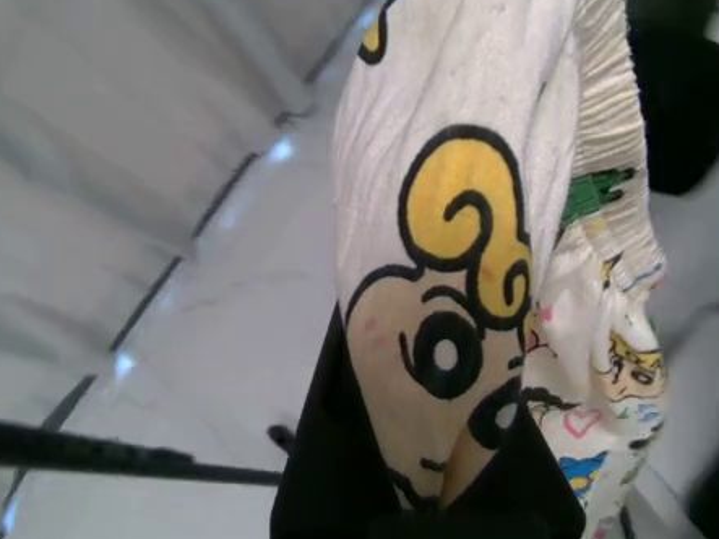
distance from camera to the spot at (239, 534), in centimetres? No need to be exact. Just the number.
=> 113
Camera-to-spot at (129, 137) range, in centimetres? No need to be exact. Just the number.
=> 130
Measure how far the spot at (241, 422) and the spot at (672, 502) are from each other. Give it in centimetres. No need to be exact. Just the number.
=> 89
For my depth test, please say which of the spot at (343, 23) and the spot at (197, 440) is the farther object.
=> spot at (343, 23)
For this image, determine the depth of the spot at (224, 281). Give it in centimetres. No need to be exact. Just the number.
=> 143
Please tell me the depth of the spot at (241, 422) as seen from the camera. Give it in centimetres. No need to be exact. Just the number.
=> 124
